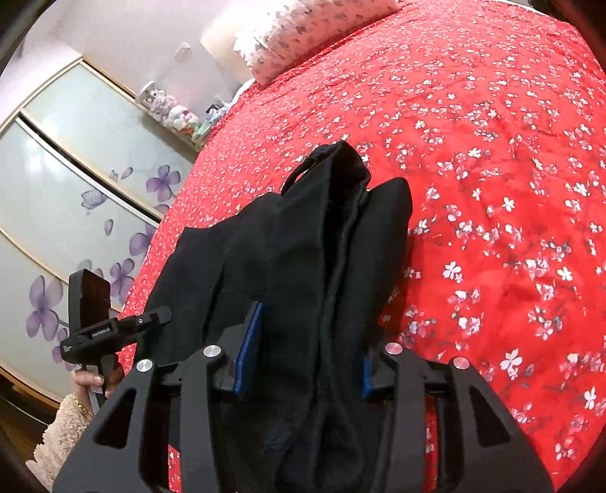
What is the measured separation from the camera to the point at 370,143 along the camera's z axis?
0.678ft

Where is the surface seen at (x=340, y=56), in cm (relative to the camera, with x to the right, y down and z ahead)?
(10.2, -51.7, 47.1)

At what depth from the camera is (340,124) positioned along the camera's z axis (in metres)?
0.27

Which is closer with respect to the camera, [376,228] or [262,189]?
[376,228]

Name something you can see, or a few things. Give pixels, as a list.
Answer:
- pillow (303, 34)

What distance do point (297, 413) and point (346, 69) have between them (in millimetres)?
540

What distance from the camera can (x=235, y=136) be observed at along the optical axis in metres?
0.65

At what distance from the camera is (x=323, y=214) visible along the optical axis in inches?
4.93

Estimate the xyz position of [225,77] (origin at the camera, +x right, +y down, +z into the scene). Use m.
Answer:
(-0.603, -1.336, 1.413)

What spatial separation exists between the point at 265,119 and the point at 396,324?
57.3cm

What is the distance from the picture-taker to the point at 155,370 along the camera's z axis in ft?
0.20

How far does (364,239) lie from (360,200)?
0.091 ft

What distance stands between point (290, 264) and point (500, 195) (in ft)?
0.44

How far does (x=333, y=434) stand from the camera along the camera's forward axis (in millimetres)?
76

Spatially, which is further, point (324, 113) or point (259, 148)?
point (259, 148)

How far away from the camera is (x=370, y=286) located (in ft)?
0.34

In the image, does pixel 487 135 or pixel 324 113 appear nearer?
pixel 487 135

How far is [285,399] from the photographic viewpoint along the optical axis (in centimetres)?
9.3
